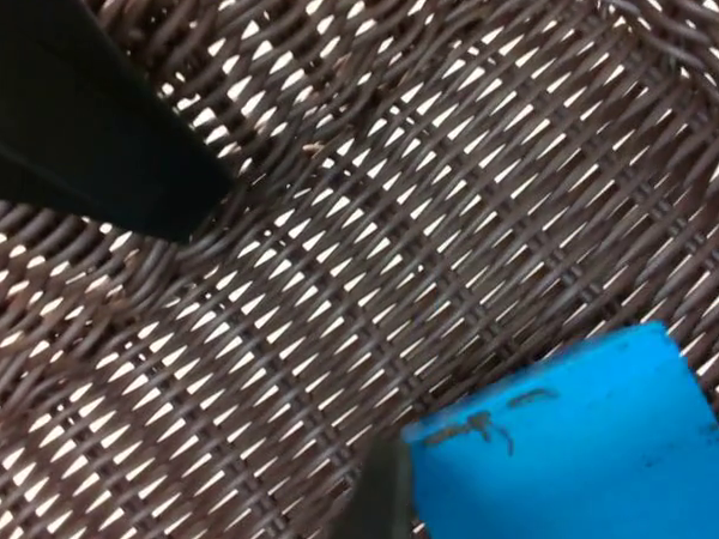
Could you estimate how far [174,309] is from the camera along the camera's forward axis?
0.201m

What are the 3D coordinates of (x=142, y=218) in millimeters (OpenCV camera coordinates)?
(-47, -11, 160)

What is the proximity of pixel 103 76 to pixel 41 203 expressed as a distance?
2.9 cm

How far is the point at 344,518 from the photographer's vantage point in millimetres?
87

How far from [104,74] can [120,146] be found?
0.014m

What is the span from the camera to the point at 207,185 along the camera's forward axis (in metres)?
0.168

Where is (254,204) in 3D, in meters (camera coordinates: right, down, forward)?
(-0.028, -0.018, 0.198)

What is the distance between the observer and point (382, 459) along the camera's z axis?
0.342 feet

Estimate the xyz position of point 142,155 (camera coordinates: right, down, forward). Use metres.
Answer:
(-0.045, -0.024, 0.152)

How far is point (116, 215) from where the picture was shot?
0.510 ft

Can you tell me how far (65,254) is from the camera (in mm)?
174

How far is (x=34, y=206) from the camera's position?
14.8cm

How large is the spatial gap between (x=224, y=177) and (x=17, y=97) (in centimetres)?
5.2

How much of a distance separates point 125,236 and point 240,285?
34mm

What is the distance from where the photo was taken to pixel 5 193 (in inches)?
5.64

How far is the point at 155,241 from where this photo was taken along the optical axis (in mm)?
181
